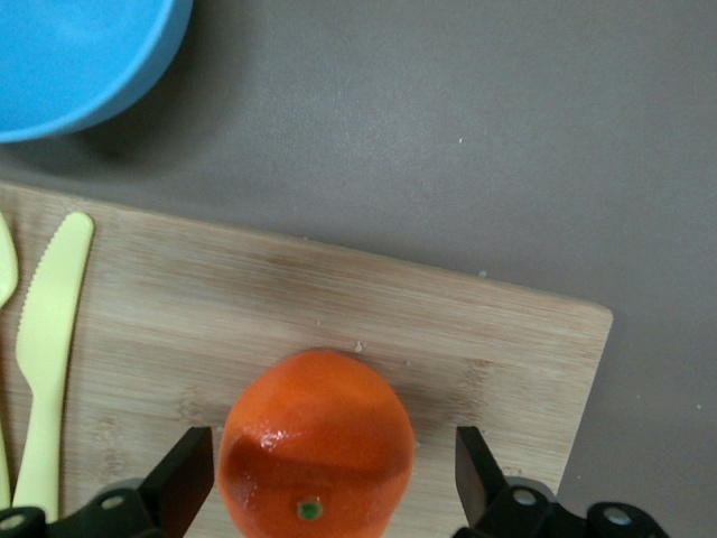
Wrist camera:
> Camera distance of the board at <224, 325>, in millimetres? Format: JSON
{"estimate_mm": 189}
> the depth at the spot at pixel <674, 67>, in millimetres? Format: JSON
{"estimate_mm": 193}
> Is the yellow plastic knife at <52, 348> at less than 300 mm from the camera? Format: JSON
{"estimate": true}
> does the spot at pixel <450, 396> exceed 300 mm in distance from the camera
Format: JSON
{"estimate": false}
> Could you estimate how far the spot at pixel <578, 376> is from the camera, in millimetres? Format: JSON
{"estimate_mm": 201}
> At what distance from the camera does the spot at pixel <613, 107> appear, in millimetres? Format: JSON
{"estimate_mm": 195}
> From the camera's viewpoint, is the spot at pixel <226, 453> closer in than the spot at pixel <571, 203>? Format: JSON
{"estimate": true}
